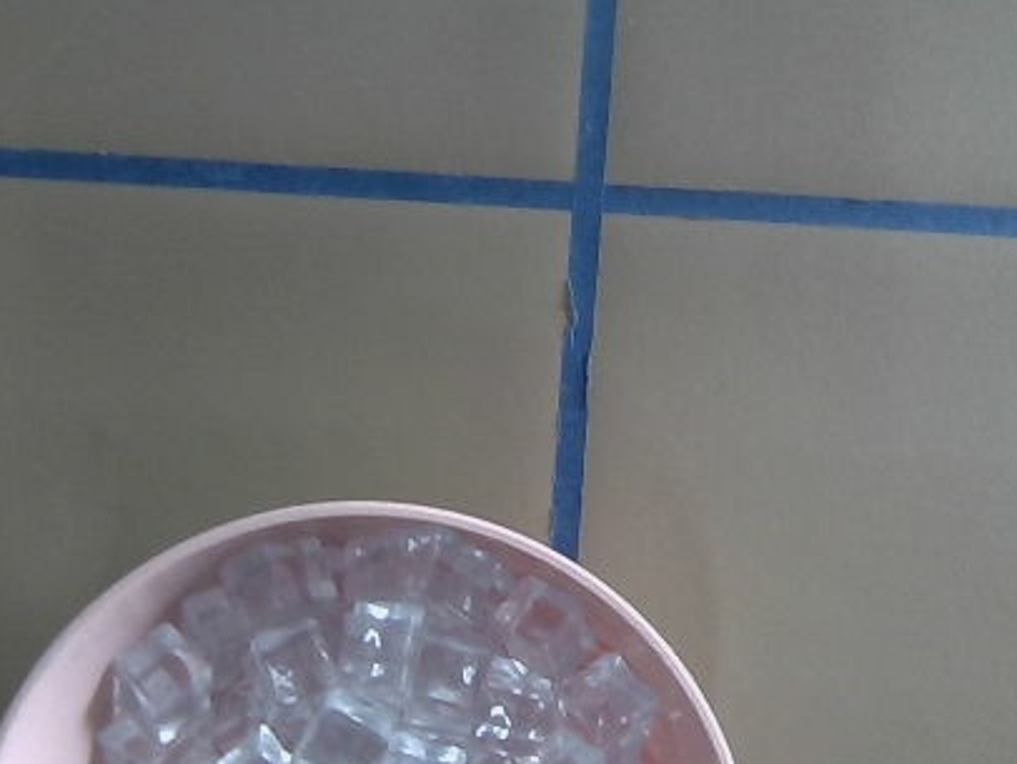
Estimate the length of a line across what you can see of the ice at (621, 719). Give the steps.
True span ≈ 2.8 cm
Edges: (581, 672), (643, 745)
Apparent span = sqrt((643 - 581)^2 + (745 - 672)^2) = 96 px
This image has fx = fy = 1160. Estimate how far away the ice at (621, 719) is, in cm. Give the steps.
Depth = focal length * true span / apparent span = 1160 * 2.8 / 96 = 33.8 cm
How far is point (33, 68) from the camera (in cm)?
39.1
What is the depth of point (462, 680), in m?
0.340
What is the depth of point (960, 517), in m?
0.394
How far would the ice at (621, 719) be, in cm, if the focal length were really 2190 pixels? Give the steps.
Depth = focal length * true span / apparent span = 2190 * 2.8 / 96 = 63.9 cm
